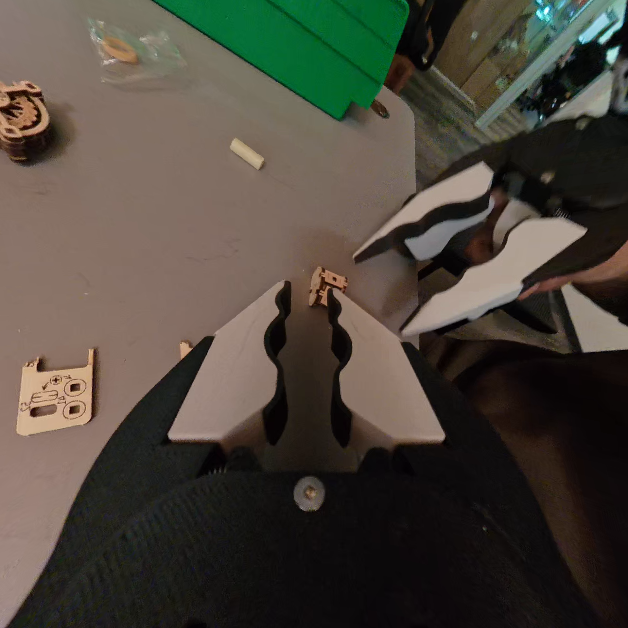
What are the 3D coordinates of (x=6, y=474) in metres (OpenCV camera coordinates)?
(-0.111, 0.058, 0.096)

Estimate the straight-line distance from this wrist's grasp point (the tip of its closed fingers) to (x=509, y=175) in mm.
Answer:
139

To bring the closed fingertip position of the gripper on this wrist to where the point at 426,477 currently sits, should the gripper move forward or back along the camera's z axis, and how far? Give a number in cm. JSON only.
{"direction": "back", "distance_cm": 9.6}

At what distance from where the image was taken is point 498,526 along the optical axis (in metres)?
0.049

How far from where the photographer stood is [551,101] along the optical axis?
11.525 feet

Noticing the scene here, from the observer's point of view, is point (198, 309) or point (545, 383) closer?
point (198, 309)

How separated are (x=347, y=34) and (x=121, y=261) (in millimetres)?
263

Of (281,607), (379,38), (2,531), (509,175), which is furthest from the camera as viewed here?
(379,38)

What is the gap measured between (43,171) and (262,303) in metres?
0.141

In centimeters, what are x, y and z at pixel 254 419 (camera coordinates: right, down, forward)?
(-1.5, 2.7, 6.8)

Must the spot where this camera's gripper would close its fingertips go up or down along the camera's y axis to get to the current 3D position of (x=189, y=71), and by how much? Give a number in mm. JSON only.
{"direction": "up", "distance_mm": 185}

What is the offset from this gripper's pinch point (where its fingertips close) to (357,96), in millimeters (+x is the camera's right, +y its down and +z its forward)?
(44, -205, 114)

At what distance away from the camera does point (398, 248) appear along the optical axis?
0.255 meters

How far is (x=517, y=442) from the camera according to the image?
0.597 feet

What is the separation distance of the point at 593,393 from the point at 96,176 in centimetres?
34.2

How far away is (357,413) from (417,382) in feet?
0.072

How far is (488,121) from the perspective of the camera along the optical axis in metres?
2.962

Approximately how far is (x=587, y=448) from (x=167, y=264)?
275mm

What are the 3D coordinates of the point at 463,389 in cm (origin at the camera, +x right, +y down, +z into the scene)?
(12.5, 6.4, 22.1)

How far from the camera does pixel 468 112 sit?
3.082m

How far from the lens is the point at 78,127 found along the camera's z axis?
15.6 cm

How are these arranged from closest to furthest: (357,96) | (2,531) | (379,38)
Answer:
(2,531) → (379,38) → (357,96)

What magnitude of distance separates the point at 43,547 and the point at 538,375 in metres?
0.298

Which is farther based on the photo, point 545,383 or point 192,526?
point 545,383

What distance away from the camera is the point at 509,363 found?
0.226 metres

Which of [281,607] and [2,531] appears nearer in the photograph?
[281,607]

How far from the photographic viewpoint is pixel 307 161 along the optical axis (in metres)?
0.243
